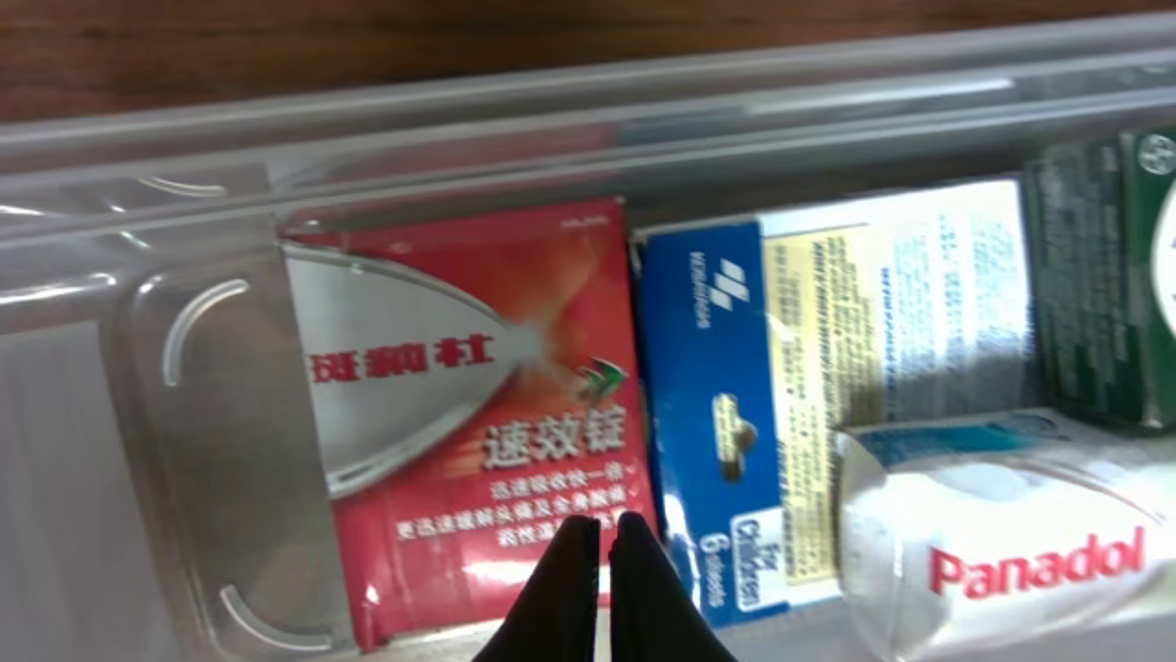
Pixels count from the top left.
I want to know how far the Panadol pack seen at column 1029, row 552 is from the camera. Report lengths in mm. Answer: 125
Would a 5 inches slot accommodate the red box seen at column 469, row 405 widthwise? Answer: Yes.
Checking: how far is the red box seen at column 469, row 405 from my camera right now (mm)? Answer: 117
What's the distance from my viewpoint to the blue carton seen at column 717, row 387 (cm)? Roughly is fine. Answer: 13
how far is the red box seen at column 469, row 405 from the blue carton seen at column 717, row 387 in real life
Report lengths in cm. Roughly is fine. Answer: 5
